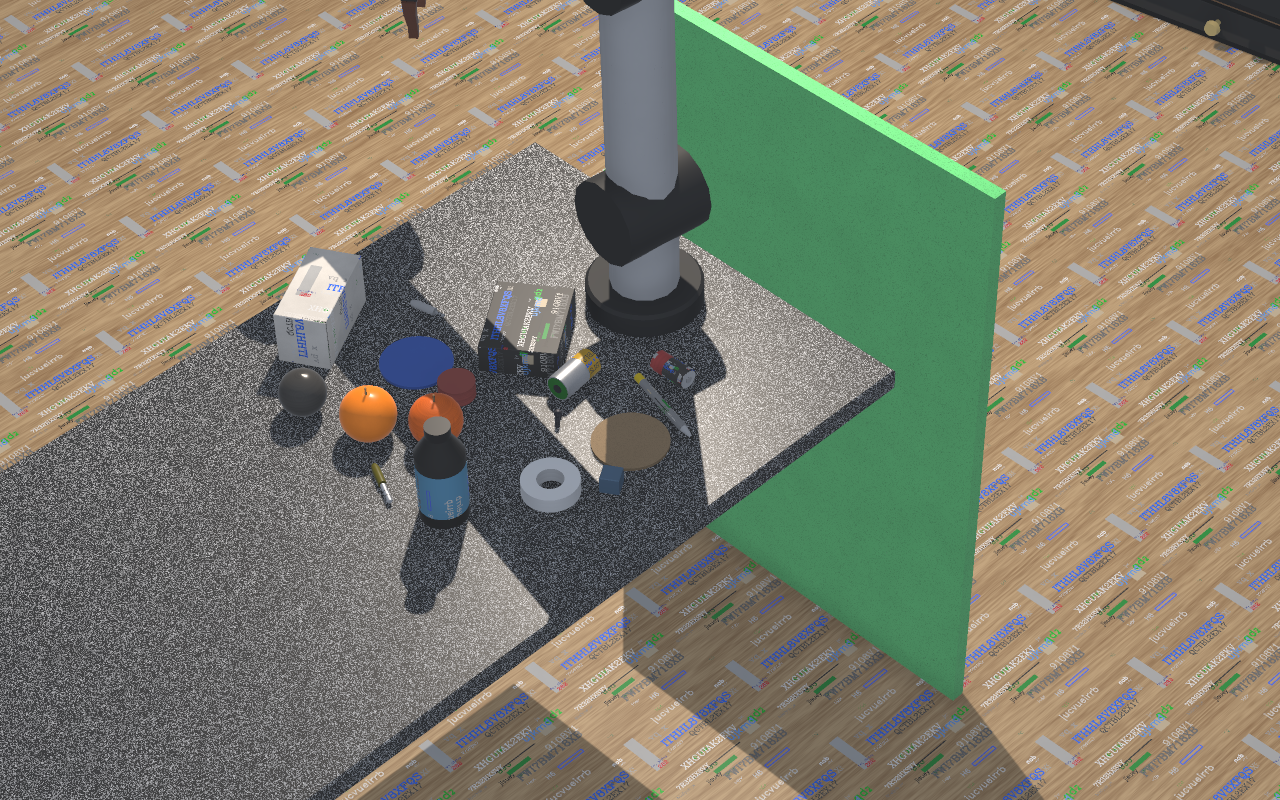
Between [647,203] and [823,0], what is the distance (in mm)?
1881

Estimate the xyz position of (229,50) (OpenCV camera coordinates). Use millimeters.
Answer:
(-711, -605, 5134)

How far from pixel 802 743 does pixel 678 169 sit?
0.928m

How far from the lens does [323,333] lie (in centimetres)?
345.8

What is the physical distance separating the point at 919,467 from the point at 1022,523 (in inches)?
20.10

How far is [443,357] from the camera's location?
11.493 ft

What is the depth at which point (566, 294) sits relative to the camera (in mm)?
3526

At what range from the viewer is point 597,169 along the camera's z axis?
488.0cm

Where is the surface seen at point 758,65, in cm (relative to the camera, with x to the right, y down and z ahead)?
(14.5, -40.9, 362.9)

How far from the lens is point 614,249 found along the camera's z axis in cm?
345.2

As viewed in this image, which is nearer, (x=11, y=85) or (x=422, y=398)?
(x=422, y=398)

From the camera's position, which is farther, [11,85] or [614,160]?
[11,85]

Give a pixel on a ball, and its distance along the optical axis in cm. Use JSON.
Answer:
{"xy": [302, 392], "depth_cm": 340.0}

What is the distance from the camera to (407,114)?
4.995 meters

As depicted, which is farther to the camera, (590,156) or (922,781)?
(590,156)

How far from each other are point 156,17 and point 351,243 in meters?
0.728

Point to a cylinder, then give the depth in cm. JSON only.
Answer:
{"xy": [458, 385], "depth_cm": 344.3}

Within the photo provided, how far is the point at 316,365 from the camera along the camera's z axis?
3.499m

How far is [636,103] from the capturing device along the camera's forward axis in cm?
332.2
